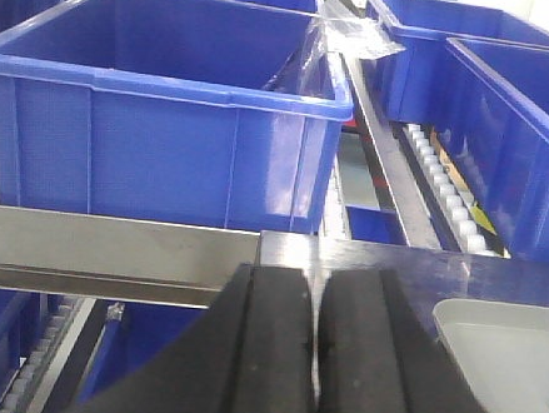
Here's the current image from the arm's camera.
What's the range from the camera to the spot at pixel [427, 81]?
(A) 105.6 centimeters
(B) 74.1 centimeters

A

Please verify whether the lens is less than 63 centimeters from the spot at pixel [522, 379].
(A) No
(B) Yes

B

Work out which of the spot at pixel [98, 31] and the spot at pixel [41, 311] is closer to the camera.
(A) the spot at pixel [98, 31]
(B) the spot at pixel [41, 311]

A

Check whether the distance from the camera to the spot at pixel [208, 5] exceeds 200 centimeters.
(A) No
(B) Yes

A

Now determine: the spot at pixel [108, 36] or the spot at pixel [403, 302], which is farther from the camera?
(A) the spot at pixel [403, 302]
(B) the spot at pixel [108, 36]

B

